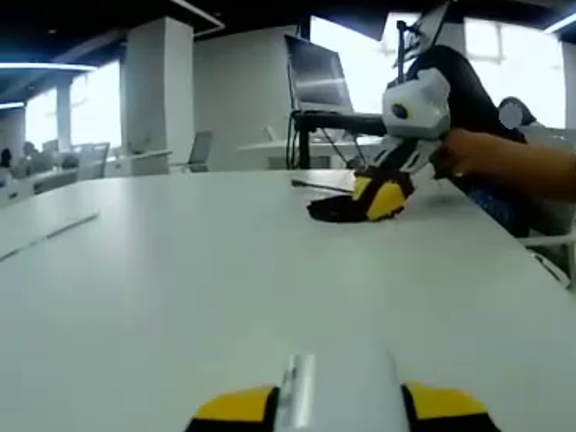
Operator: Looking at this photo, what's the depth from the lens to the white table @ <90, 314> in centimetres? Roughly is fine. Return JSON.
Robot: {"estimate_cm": 19}
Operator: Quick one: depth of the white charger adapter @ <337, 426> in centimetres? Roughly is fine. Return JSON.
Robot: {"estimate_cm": 7}
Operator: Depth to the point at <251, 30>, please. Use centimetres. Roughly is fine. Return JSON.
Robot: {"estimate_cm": 466}
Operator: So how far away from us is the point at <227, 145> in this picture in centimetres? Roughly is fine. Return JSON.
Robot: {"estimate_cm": 508}
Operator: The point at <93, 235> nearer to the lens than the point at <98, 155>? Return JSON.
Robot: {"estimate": true}
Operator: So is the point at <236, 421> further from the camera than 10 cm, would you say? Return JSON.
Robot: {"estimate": false}
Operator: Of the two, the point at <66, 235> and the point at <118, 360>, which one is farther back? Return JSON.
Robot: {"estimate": "point at <66, 235>"}
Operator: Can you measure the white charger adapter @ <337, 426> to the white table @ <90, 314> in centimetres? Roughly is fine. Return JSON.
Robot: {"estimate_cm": 19}
